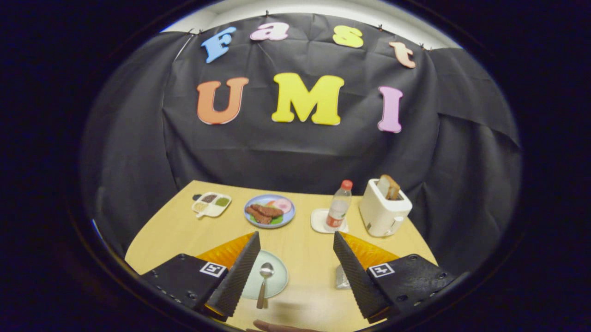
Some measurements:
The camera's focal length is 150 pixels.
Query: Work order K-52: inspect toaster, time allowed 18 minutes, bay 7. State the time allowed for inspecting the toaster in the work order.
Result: The time allowed is 18 minutes.
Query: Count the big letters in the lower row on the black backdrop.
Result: There are three big letters in the lower row.
Query: distance camera point (208, 175)
Answer in centimetres. Answer in JSON.
Result: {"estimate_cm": 82.4}
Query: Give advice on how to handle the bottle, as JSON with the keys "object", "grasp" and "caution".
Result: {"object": "bottle", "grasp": "close the jaws around the sides of the body", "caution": "keep it upright and avoid squeezing too hard"}
Query: For this image, determine the depth of the bottle located at (339, 206). Answer in centimetres. Answer in JSON.
Result: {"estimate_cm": 41.9}
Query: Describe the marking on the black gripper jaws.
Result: Black-and-white square tag markers
Query: Depth to the white toaster located at (383, 208), please. Answer in centimetres. Answer in JSON.
Result: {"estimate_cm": 39.0}
Query: Along the viewing direction, how far away is the divided tray located at (212, 204)? Answer in centimetres. Answer in JSON.
Result: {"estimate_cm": 54.2}
